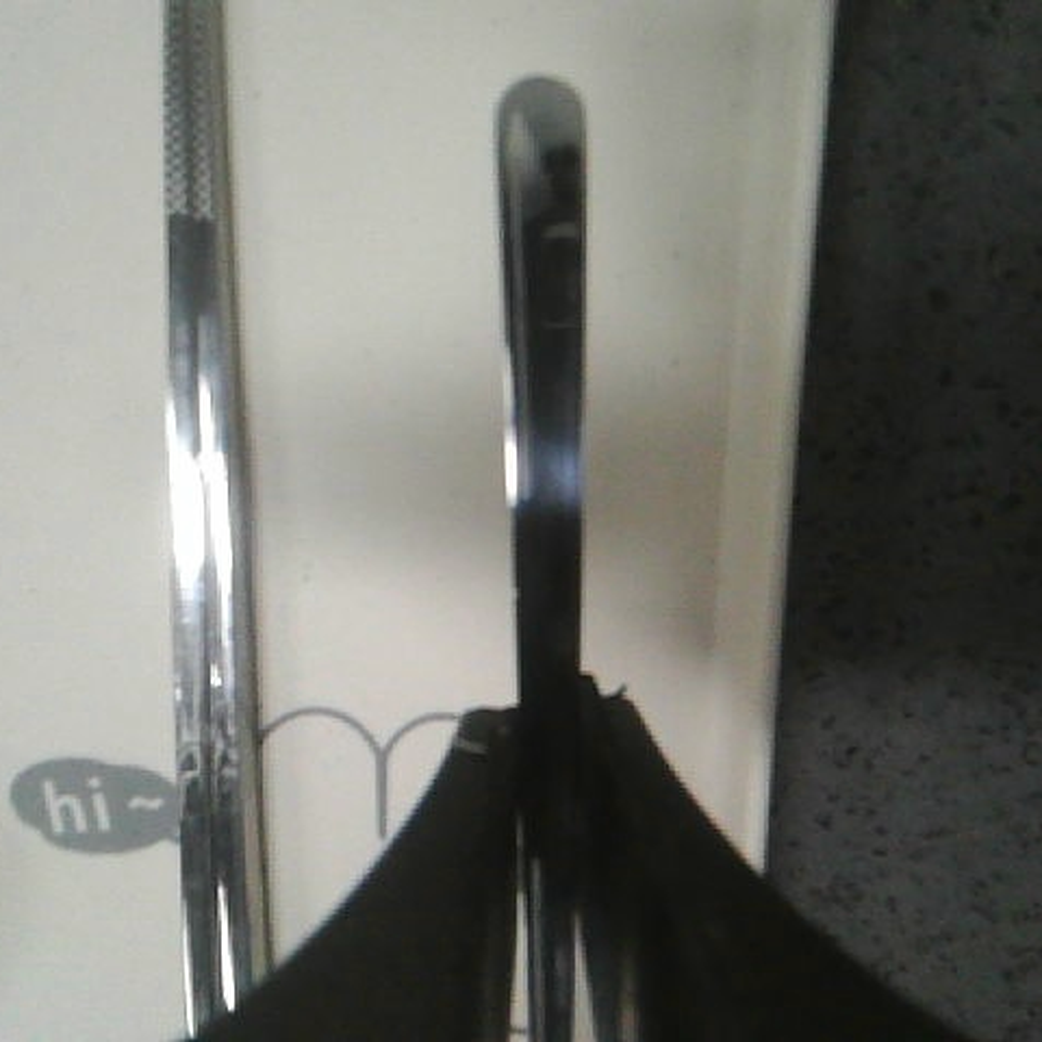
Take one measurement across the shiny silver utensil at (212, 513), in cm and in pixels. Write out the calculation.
Physical size ≈ 1.3 cm
Edges: (171, 516), (247, 512)
Size in pixels = √((247 − 171)² + (516 − 512)²) = 76 px
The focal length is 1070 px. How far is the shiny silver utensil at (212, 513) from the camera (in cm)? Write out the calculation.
Depth = focal length × physical size ÷ size in pixels = 1070 × 1.3 ÷ 76 = 18.3 cm
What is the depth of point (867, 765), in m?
0.17
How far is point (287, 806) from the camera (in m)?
0.18
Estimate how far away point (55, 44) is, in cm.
15.9
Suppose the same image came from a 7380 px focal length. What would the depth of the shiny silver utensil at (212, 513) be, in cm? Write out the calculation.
Depth = focal length × physical size ÷ size in pixels = 7380 × 1.3 ÷ 76 = 126.2 cm
